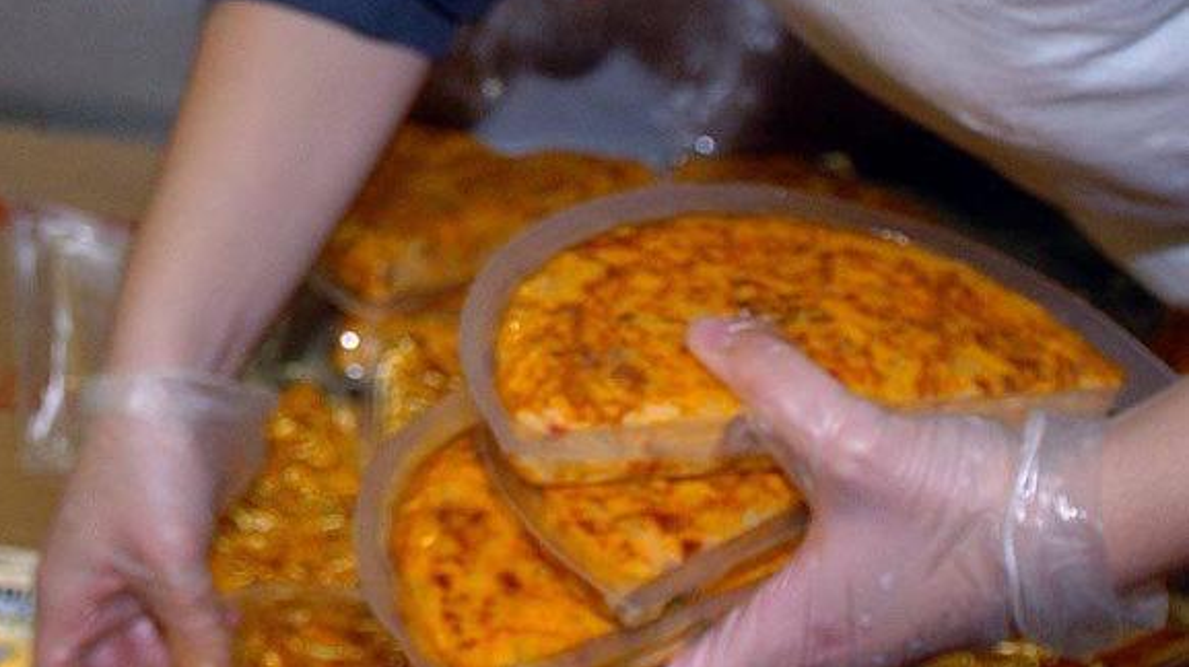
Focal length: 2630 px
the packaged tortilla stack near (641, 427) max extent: 25 cm
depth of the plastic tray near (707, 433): 88 cm
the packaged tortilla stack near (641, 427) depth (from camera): 88 cm
